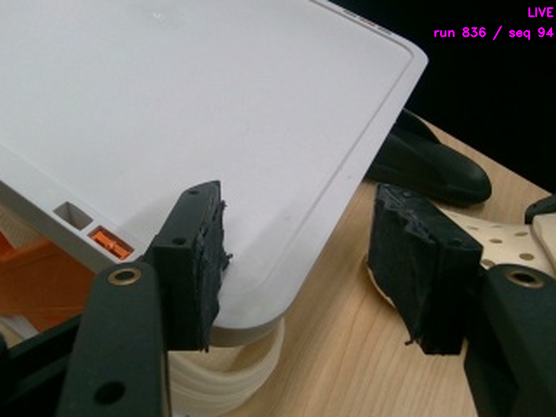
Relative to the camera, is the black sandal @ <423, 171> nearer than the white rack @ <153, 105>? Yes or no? No
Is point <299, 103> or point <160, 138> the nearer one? Point <160, 138>
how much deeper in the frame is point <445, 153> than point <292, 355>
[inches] 7.5 inches
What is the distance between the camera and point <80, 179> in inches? 4.2 inches
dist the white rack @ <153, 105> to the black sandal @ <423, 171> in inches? 13.2 inches
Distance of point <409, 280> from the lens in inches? 3.4 inches
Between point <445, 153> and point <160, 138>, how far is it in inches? 16.0 inches
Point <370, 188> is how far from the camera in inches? 16.7 inches
